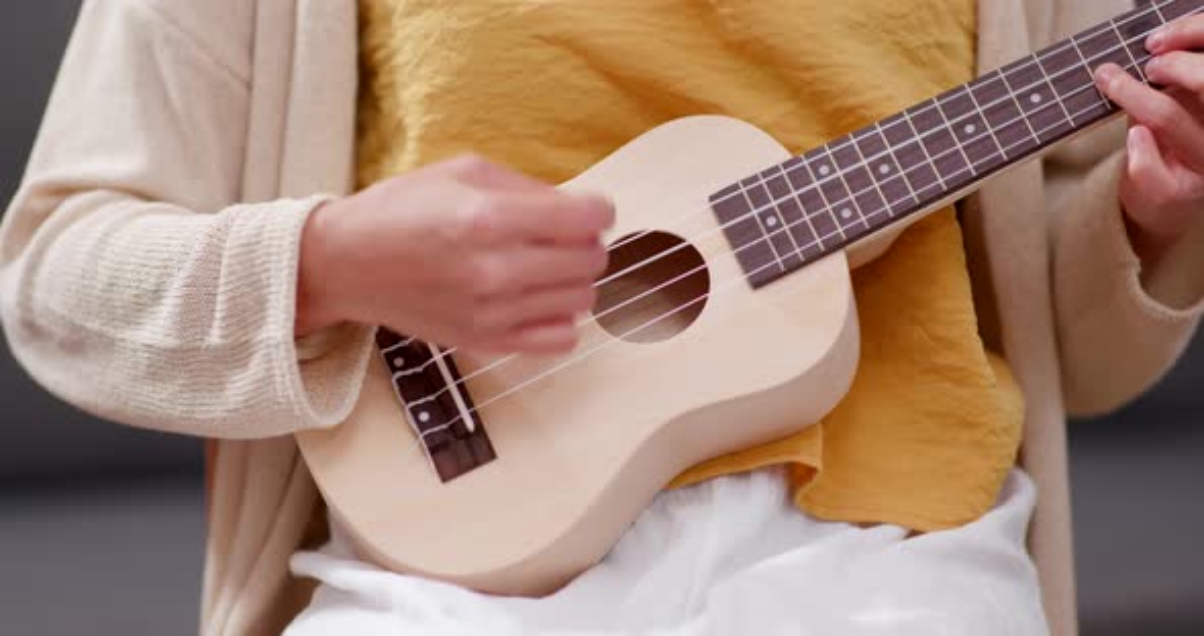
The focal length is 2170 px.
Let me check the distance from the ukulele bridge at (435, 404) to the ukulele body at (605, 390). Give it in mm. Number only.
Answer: 71
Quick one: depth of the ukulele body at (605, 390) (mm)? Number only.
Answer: 907
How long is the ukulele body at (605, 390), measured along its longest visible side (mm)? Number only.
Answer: 232
